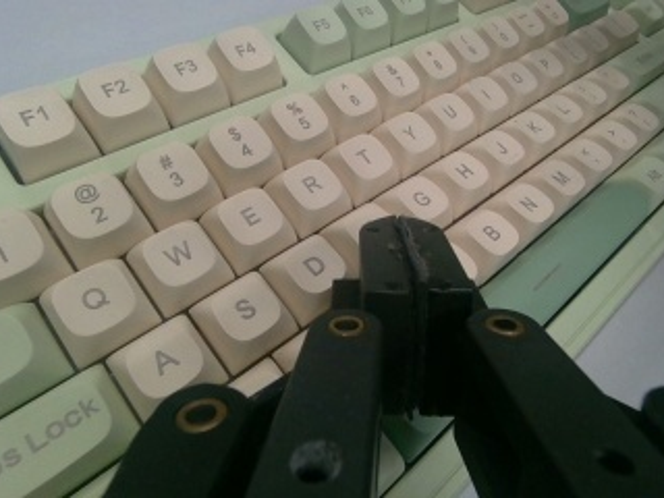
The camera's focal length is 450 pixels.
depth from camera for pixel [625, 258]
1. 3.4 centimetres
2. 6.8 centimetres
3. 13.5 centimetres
3
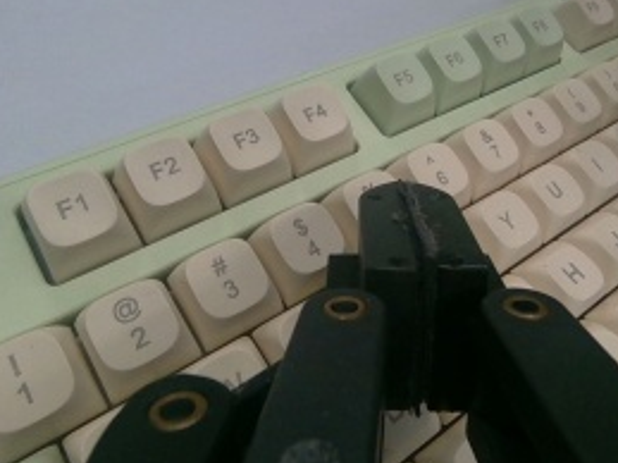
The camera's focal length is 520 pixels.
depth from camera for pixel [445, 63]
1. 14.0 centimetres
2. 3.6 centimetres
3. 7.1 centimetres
1
